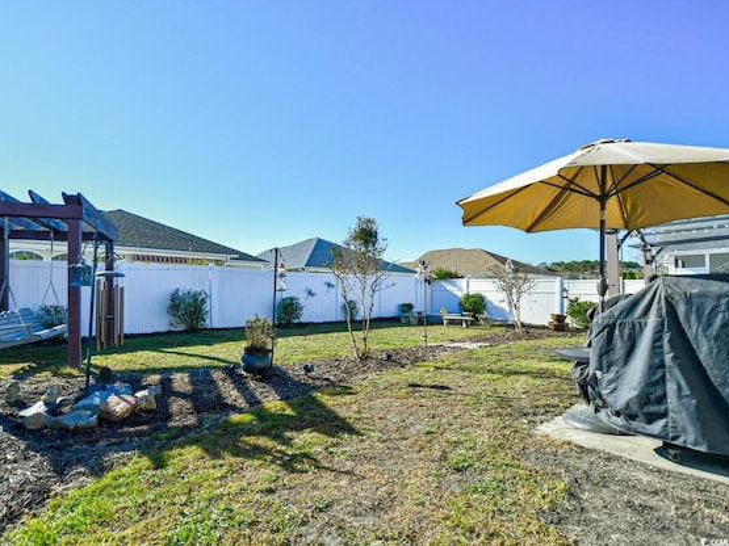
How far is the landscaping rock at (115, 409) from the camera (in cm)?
369.8
